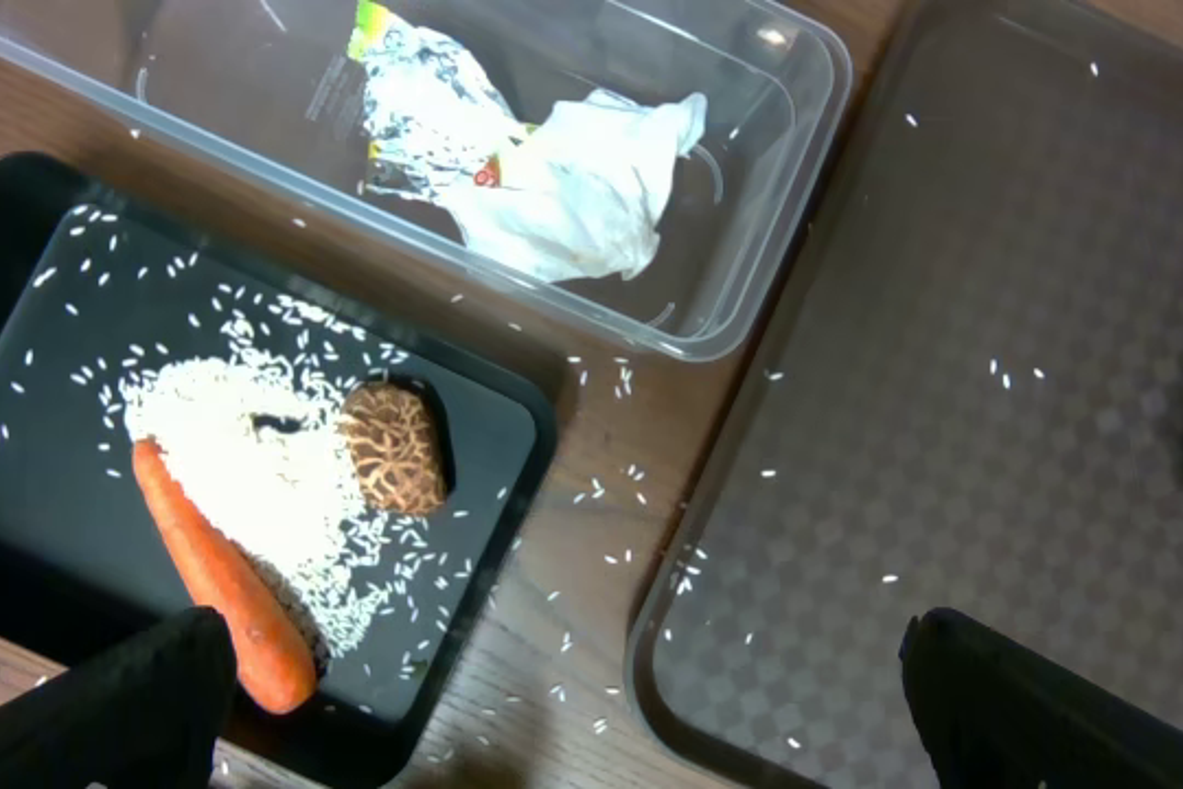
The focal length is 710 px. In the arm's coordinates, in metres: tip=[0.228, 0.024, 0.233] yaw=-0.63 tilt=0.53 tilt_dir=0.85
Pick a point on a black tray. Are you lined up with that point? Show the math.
Black tray: at (12, 535)
Spot straight below the gripper: (545, 502)
Gap right in the picture ≈ -0.250 m
Gap up in the picture ≈ -0.017 m
Picture right, in the arm's axes = (cos(yaw), sin(yaw)) = (cos(-0.63), sin(-0.63)) = (0.808, -0.589)
Picture up, in the arm's axes = (-sin(yaw), cos(yaw)) = (0.589, 0.808)
Move = gap right * picture right + gap up * picture up = -0.250 * (0.808, -0.589) + (-0.017) * (0.589, 0.808) = (-0.212, 0.134) m
Goal = tip + move = (0.228, 0.024) + (-0.212, 0.134) = (0.016, 0.158) m
Length of the move = sqrt((-0.212)^2 + 0.134^2) = 0.251 m
Lined up (within 0.02 m)? 0.251 >= 0.02, so no
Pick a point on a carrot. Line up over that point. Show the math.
Carrot: at (226, 588)
Spot straight below the gripper: (545, 502)
Gap right in the picture ≈ -0.139 m
Gap up in the picture ≈ -0.037 m
Picture right, in the arm's axes = (cos(yaw), sin(yaw)) = (cos(-0.63), sin(-0.63)) = (0.808, -0.589)
Picture up, in the arm's axes = (-sin(yaw), cos(yaw)) = (0.589, 0.808)
Move = gap right * picture right + gap up * picture up = -0.139 * (0.808, -0.589) + (-0.037) * (0.589, 0.808) = (-0.134, 0.052) m
Goal = tip + move = (0.228, 0.024) + (-0.134, 0.052) = (0.094, 0.076) m
Length of the move = sqrt((-0.134)^2 + 0.052^2) = 0.144 m
Lined up before moving (within 0.02 m)? 0.144 >= 0.02, so no
